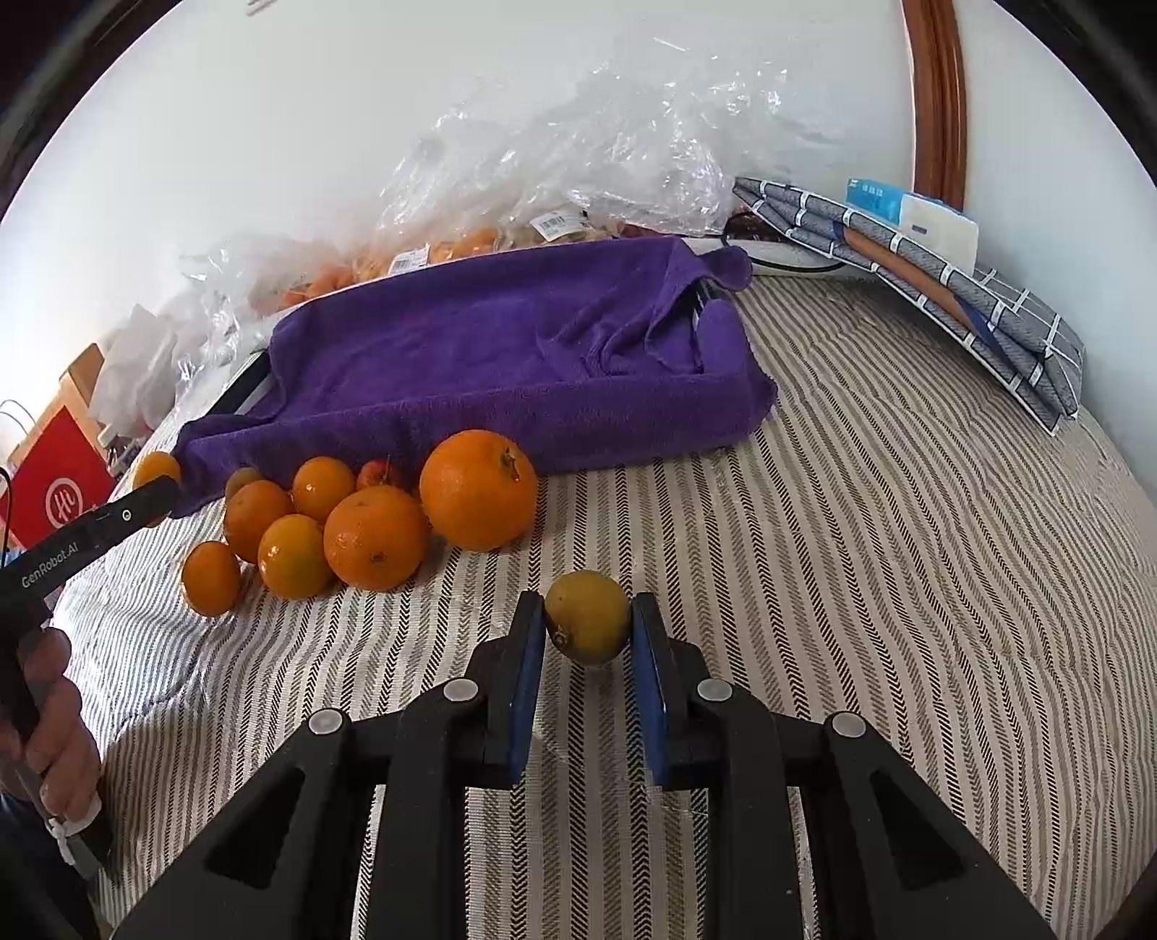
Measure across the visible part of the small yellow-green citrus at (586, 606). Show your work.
True size ≈ 2.5 cm
Endpoints: (583, 570), (592, 665)
Size in pixels = sqrt((592 - 583)^2 + (665 - 570)^2) = 95 px
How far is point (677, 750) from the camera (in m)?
0.063
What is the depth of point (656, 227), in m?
0.308
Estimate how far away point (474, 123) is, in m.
0.348
